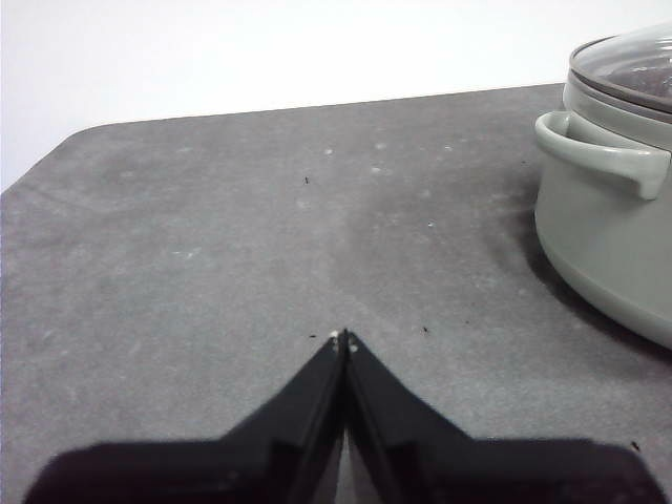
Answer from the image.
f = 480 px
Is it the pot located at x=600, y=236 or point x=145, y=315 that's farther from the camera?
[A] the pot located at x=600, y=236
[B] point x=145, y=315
[B] point x=145, y=315
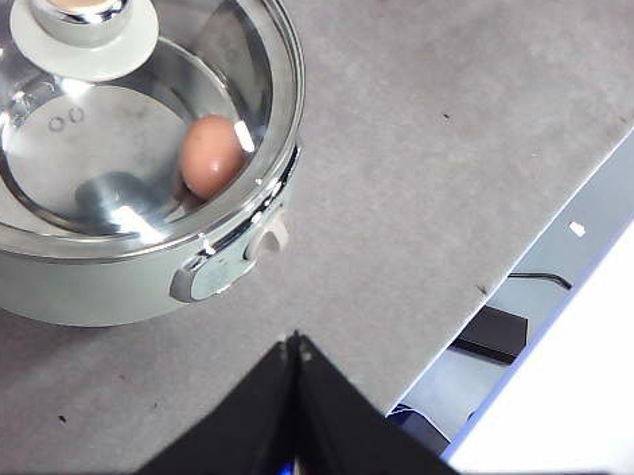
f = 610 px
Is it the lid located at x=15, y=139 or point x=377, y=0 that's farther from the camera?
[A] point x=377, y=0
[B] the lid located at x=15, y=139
[A] point x=377, y=0
